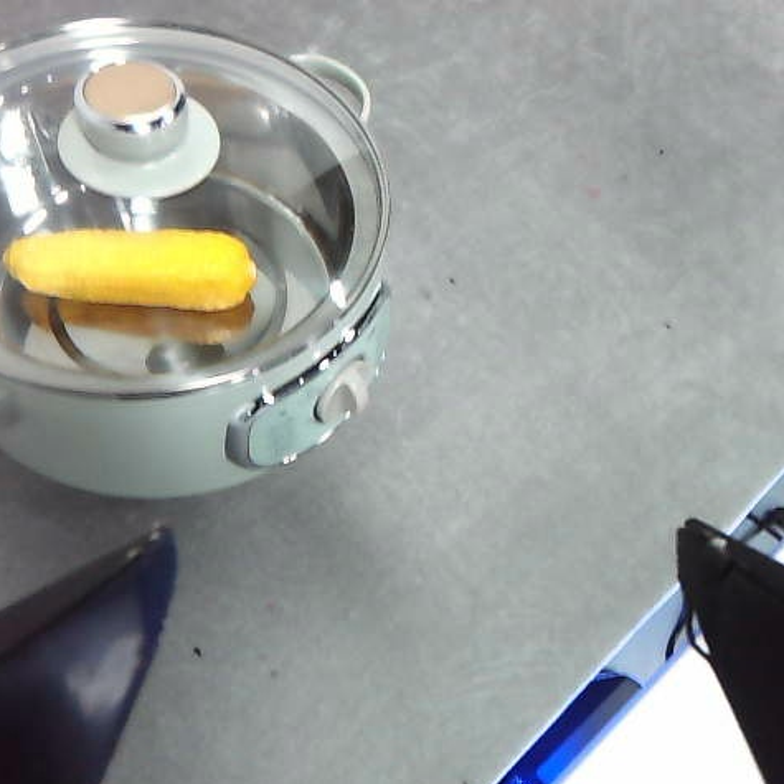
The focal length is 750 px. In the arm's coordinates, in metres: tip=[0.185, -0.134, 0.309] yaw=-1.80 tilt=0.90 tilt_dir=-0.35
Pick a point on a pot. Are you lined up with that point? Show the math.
Pot: pixel (151, 431)
Spot straight below the gripper: (345, 746)
Offset right in the image ≈ -0.100 m
Offset up in the image ≈ 0.117 m
Image right, in the arm's axes = (cos(yaw), sin(yaw)) = (cos(-1.80), sin(-1.80)) = (-0.227, -0.974)
Image up, in the arm's axes = (-sin(yaw), cos(yaw)) = (0.974, -0.227)
Move = offset right * image right + offset up * image up = -0.100 * (-0.227, -0.974) + 0.117 * (0.974, -0.227) = (0.137, 0.071) m
Goal = tip + move = (0.185, -0.134) + (0.137, 0.071) = (0.322, -0.063) m
Length of the move = sqrt(0.137^2 + 0.071^2) = 0.154 m
Lined up (within 0.02 m)? 0.154 >= 0.02, so no
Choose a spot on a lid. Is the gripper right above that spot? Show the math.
Lid: pixel (137, 182)
Spot straight below the gripper: (345, 746)
Offset right in the image ≈ -0.111 m
Offset up in the image ≈ 0.207 m
Image right, in the arm's axes = (cos(yaw), sin(yaw)) = (cos(-1.80), sin(-1.80)) = (-0.227, -0.974)
Image up, in the arm's axes = (-sin(yaw), cos(yaw)) = (0.974, -0.227)
Move = offset right * image right + offset up * image up = -0.111 * (-0.227, -0.974) + 0.207 * (0.974, -0.227) = (0.227, 0.061) m
Goal = tip + move = (0.185, -0.134) + (0.227, 0.061) = (0.412, -0.073) m
Length of the move = sqrt(0.227^2 + 0.061^2) = 0.235 m
Lined up (within 0.02 m)? 0.235 >= 0.02, so no
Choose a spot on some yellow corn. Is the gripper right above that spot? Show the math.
Yellow corn: pixel (134, 266)
Spot straight below the gripper: (345, 746)
Offset right in the image ≈ -0.127 m
Offset up in the image ≈ 0.217 m
Image right, in the arm's axes = (cos(yaw), sin(yaw)) = (cos(-1.80), sin(-1.80)) = (-0.227, -0.974)
Image up, in the arm's axes = (-sin(yaw), cos(yaw)) = (0.974, -0.227)
Move = offset right * image right + offset up * image up = -0.127 * (-0.227, -0.974) + 0.217 * (0.974, -0.227) = (0.240, 0.074) m
Goal = tip + move = (0.185, -0.134) + (0.240, 0.074) = (0.425, -0.060) m
Length of the move = sqrt(0.240^2 + 0.074^2) = 0.251 m
Lined up (within 0.02 m)? 0.251 >= 0.02, so no
